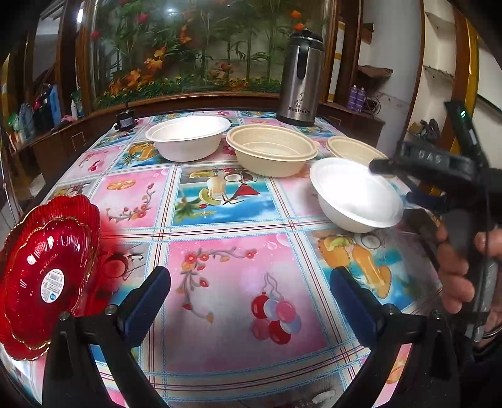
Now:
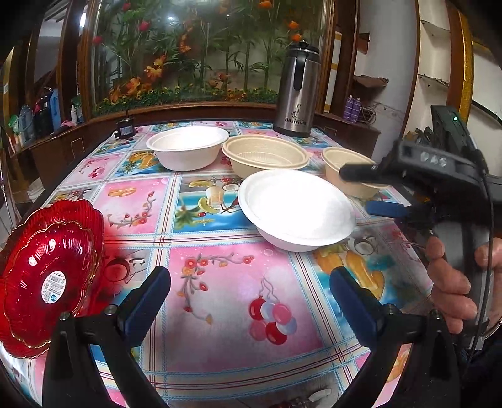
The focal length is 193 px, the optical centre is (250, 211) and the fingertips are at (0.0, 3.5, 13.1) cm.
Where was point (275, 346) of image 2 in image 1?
[278, 346]
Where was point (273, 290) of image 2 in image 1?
[276, 286]
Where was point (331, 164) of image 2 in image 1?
[336, 154]
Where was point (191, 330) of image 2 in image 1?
[191, 329]
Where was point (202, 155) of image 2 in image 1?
[203, 144]
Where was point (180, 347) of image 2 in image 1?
[181, 346]
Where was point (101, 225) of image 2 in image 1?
[97, 220]
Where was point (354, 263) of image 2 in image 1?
[360, 258]
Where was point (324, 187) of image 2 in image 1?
[331, 177]
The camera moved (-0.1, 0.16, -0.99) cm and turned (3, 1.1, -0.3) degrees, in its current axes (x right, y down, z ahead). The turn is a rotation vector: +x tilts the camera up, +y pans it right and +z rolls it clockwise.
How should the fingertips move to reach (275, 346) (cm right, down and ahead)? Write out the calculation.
In image 1: (278, 346)
Lens distortion: noticeable, but triangulation still works here
Without the rotation = (278, 346) rotated by (-3, -1.1, 0.3) degrees = (274, 361)
Shift in y = 361 - 346 = 15 px
Pixels from centre = 361 - 211 = 150 px
Depth = (focal length × move down - pixels from centre × move ahead) / shift = (193 × 0.16 - 150 × (-0.99)) / 15 = (30.88 - (-148.5)) / 15 = 179.38 / 15 = 12.0 cm
Right of the camera ≈ 1.9 cm
Down from the camera ≈ 10.3 cm
Offset = (right, down, depth) - fingertips = (1.9, 10.3, 12.0) - (0.0, 3.5, 13.1) = (1.9, 6.8, -1.1) cm
Would closing now pinch that exact spot? no
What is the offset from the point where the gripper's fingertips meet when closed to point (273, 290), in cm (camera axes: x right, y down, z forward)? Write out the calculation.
In image 1: (276, 286)
Lens distortion: small
Without the rotation = (276, 286) rotated by (-3, -1.1, 0.3) degrees = (272, 298)
Shift in y = 298 - 290 = 8 px, too small to triangulate
Depth by eye ≈ 16.6 cm
Right of the camera ≈ 2.1 cm
Down from the camera ≈ 7.2 cm
Offset = (right, down, depth) - fingertips = (2.1, 7.2, 16.6) - (0.0, 3.5, 13.1) = (2.1, 3.7, 3.5) cm
Would closing now pinch that exact spot? no
